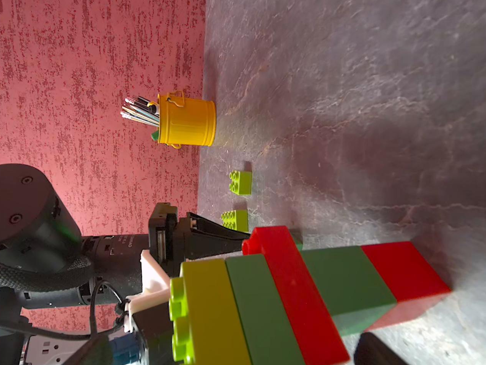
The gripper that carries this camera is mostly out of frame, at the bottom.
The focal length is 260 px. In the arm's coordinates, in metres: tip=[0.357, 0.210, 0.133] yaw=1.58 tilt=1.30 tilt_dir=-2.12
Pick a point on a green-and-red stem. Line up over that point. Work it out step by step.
Green-and-red stem: pixel (347, 283)
Going straight down, the gripper lands at: (455, 318)
Gap right in the image ≈ -0.009 m
Gap up in the image ≈ 0.018 m
Image right, in the arm's axes = (cos(yaw), sin(yaw)) = (cos(1.58), sin(1.58)) = (-0.009, 1.000)
Image up, in the arm's axes = (-sin(yaw), cos(yaw)) = (-1.000, -0.009)
Move = gap right × image right + gap up × image up = -0.009 × (-0.009, 1.000) + 0.018 × (-1.000, -0.009) = (-0.018, -0.009) m
New position = tip + move = (0.357, 0.210) + (-0.018, -0.009) = (0.339, 0.201) m
Distance to move = √((-0.018)² + (-0.009)²) = 0.02012 m
Lined up to begin with (within 0.02 m)? 0.02012 ≥ 0.02, so no
